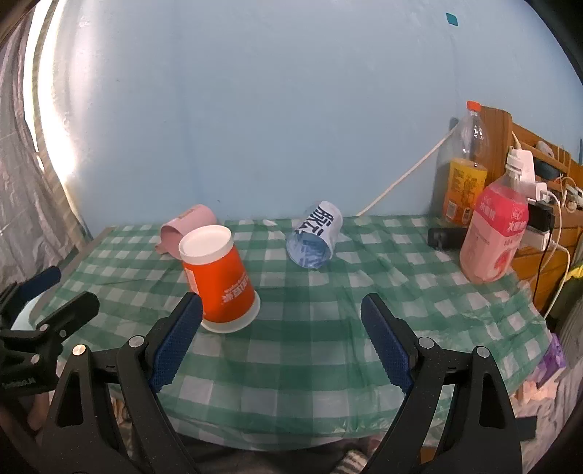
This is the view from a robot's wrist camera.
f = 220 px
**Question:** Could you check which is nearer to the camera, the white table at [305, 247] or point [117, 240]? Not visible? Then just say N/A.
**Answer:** N/A

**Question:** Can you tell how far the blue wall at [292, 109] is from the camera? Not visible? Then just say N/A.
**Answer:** 36.2cm.

